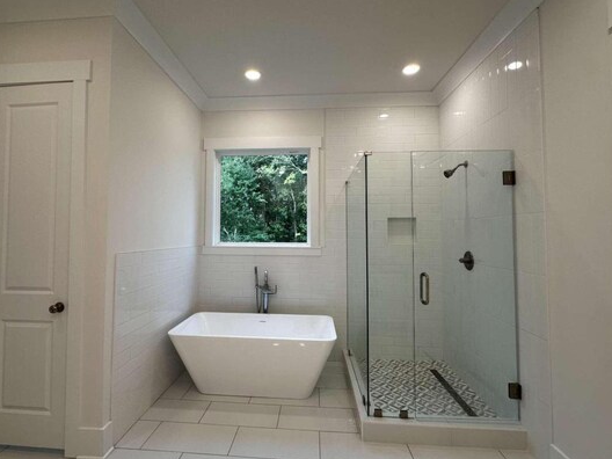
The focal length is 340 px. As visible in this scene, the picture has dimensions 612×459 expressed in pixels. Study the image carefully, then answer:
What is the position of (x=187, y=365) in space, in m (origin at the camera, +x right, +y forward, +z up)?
(-0.95, 2.68, -1.08)

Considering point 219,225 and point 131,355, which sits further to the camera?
point 219,225

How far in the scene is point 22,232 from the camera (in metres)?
1.98

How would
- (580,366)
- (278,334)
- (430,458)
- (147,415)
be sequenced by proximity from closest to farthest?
(580,366) → (430,458) → (147,415) → (278,334)

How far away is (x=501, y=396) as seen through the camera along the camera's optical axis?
2.41 meters

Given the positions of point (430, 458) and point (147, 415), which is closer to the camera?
point (430, 458)

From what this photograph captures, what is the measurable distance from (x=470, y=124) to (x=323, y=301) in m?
2.15

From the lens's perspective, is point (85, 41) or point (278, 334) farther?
point (278, 334)

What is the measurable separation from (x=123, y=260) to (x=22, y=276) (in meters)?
0.57

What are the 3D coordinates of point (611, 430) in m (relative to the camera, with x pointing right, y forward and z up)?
(1.33, 1.58, -0.88)

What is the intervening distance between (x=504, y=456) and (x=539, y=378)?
520 millimetres

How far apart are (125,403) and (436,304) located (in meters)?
2.56

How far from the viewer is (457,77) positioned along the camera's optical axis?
3046 millimetres

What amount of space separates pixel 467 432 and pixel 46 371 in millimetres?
2593

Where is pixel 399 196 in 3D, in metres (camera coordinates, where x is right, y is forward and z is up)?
(0.88, 3.27, 0.32)

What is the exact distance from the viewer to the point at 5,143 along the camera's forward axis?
198cm

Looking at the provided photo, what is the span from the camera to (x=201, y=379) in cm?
273

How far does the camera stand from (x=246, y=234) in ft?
12.6

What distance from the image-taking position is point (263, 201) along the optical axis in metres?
3.87

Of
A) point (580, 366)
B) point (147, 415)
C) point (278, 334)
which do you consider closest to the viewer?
point (580, 366)

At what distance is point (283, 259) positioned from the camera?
3643 mm

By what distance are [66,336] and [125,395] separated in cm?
56

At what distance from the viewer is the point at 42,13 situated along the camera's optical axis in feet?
6.45
